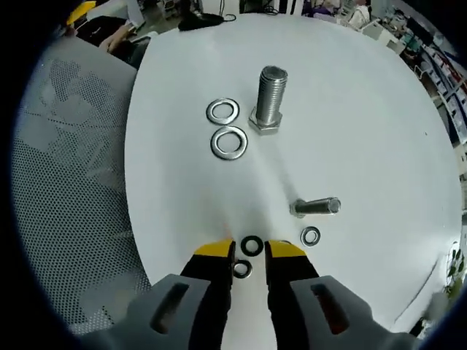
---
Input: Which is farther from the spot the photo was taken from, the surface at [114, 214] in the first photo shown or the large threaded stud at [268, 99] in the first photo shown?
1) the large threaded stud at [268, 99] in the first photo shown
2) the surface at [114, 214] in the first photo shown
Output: 2)
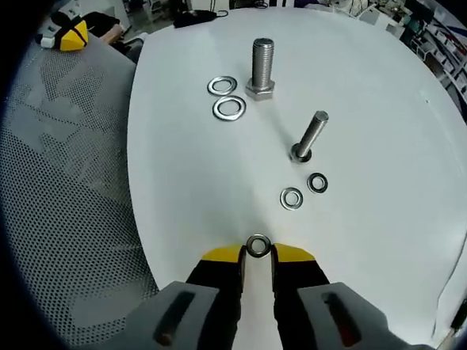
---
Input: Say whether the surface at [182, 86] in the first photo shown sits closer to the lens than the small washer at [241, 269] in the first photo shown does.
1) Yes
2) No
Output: 2)
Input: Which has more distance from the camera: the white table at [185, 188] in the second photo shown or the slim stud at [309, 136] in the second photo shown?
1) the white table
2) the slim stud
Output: 1)
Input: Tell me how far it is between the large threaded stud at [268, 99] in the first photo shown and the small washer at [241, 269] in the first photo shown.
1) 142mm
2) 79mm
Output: 1)
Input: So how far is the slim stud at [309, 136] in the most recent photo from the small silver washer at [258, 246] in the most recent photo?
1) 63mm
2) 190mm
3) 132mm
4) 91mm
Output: 4)
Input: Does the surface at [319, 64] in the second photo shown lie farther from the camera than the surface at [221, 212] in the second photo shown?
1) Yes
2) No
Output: 1)
